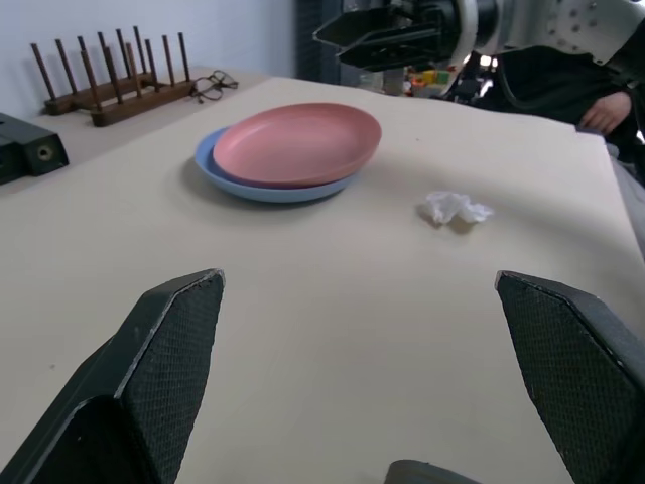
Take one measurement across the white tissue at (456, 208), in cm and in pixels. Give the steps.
Actual span ≈ 6.6 cm
Endpoints: (425, 208), (490, 208)
Apparent span = 490 − 425 = 65 px
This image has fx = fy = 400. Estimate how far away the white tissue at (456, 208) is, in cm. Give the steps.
Depth = focal length × actual span ÷ apparent span = 400 × 6.6 ÷ 65 = 40.6 cm
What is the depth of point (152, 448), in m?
0.064
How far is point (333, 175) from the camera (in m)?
0.396
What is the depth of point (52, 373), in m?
0.236
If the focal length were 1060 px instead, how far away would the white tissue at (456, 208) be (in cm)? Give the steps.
Depth = focal length × actual span ÷ apparent span = 1060 × 6.6 ÷ 65 = 107.6 cm
